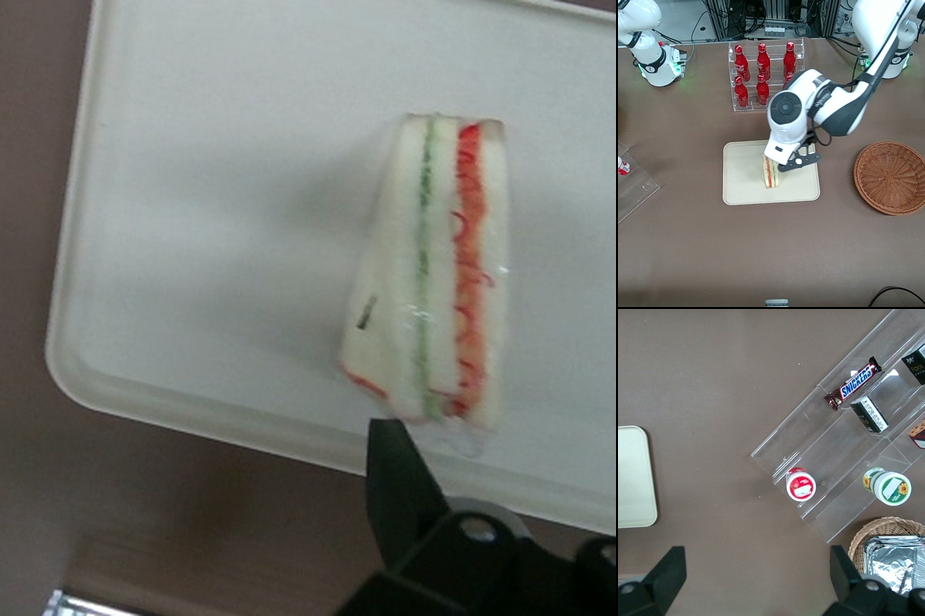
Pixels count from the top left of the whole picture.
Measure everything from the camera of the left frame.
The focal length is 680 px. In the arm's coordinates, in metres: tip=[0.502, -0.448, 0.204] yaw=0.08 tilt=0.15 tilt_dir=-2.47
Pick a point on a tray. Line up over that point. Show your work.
Tray: at (220, 133)
Going straight down, the gripper lands at: (244, 218)
Offset right in the picture ≈ -0.012 m
Offset up in the picture ≈ 0.045 m
Picture right, in the arm's axes = (cos(yaw), sin(yaw)) = (cos(0.08), sin(0.08)) = (0.997, 0.080)
Picture up, in the arm's axes = (-sin(yaw), cos(yaw)) = (-0.080, 0.997)
Move = offset right × picture right + offset up × picture up = -0.012 × (0.997, 0.080) + 0.045 × (-0.080, 0.997) = (-0.016, 0.044) m
Target = tip + move = (0.502, -0.448) + (-0.016, 0.044) = (0.486, -0.404) m
Length of the move = √((-0.016)² + 0.044²) = 0.047 m
Already lined up (within 0.02 m)? 0.047 ≥ 0.02, so no
